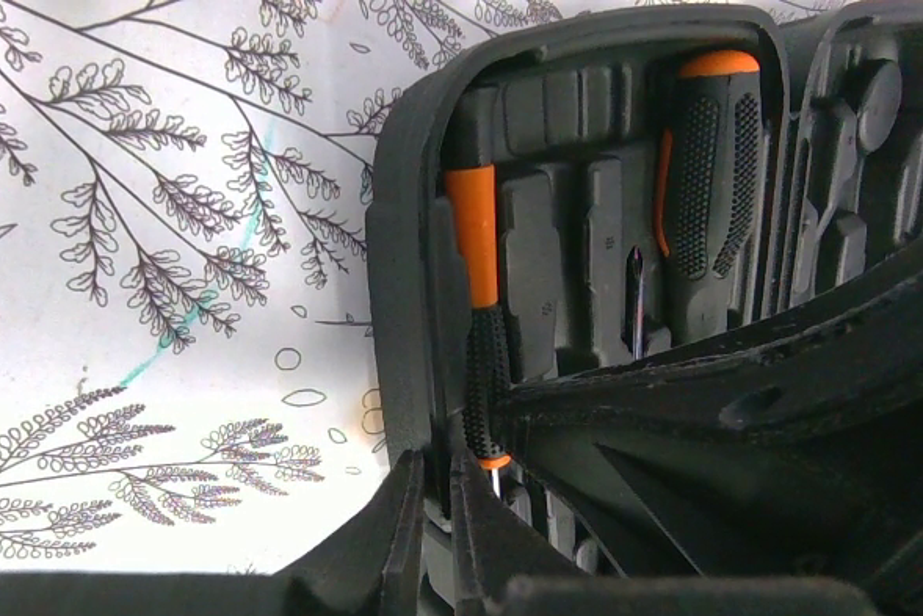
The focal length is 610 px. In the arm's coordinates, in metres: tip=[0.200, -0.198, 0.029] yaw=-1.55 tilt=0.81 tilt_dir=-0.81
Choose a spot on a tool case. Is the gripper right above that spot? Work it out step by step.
Tool case: pixel (577, 110)
Spot straight below the gripper: (382, 426)
Offset right in the image ~ 0.061 m
Offset up in the image ~ 0.082 m
Image right, in the arm's axes = (cos(yaw), sin(yaw)) = (cos(-1.55), sin(-1.55)) = (0.021, -1.000)
Image up, in the arm's axes = (-sin(yaw), cos(yaw)) = (1.000, 0.021)
Move = offset right * image right + offset up * image up = 0.061 * (0.021, -1.000) + 0.082 * (1.000, 0.021) = (0.083, -0.059) m
New position = tip + move = (0.200, -0.198) + (0.083, -0.059) = (0.283, -0.257) m
Distance to move = sqrt(0.083**2 + (-0.059)**2) = 0.102 m
Lined up (within 0.02 m)? 0.102 >= 0.02, so no
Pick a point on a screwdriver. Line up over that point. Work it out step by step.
Screwdriver: pixel (713, 140)
Spot straight below the gripper: (382, 426)
Offset right in the image ~ 0.092 m
Offset up in the image ~ 0.074 m
Image right, in the arm's axes = (cos(yaw), sin(yaw)) = (cos(-1.55), sin(-1.55)) = (0.021, -1.000)
Image up, in the arm's axes = (-sin(yaw), cos(yaw)) = (1.000, 0.021)
Move = offset right * image right + offset up * image up = 0.092 * (0.021, -1.000) + 0.074 * (1.000, 0.021) = (0.076, -0.090) m
New position = tip + move = (0.200, -0.198) + (0.076, -0.090) = (0.276, -0.288) m
Distance to move = sqrt(0.076**2 + (-0.090)**2) = 0.118 m
Lined up already (within 0.02 m)? 0.118 >= 0.02, so no
